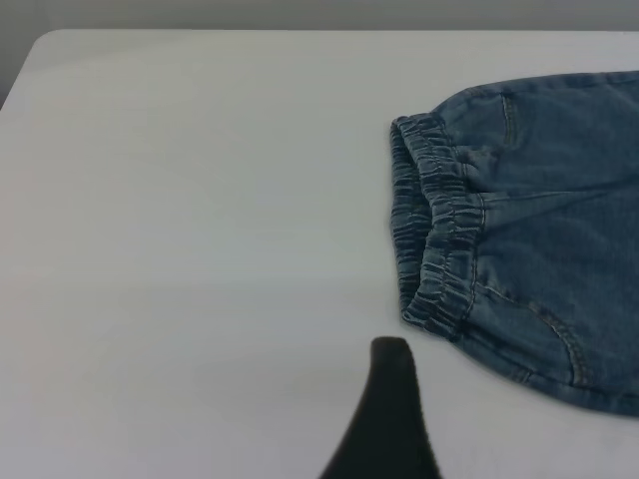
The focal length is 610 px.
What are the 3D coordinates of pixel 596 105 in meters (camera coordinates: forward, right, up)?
(0.629, 0.275, 0.145)

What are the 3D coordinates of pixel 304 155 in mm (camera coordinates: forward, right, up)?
(597, -22, 90)

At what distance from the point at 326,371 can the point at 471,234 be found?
6.86 inches

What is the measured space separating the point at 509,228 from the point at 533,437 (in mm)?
181

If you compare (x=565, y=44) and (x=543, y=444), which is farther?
(x=565, y=44)

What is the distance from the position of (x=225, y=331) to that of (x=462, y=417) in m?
0.19

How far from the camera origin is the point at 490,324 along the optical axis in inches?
18.66

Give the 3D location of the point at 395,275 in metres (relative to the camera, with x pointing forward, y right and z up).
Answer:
(0.509, 0.058, -0.024)

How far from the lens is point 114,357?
46.8cm

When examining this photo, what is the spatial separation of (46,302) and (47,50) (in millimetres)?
348

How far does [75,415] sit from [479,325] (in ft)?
1.00

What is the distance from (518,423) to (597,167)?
0.894 ft

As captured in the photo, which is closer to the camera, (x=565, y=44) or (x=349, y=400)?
(x=349, y=400)

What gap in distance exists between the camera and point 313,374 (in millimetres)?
457

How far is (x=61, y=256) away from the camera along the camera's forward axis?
52.5 cm

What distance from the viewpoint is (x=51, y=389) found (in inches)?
17.81

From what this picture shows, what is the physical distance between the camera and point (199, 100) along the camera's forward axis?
2.124 feet

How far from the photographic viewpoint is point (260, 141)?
1.997ft

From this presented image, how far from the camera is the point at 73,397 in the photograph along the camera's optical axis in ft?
1.47

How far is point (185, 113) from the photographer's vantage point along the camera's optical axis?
0.63 metres
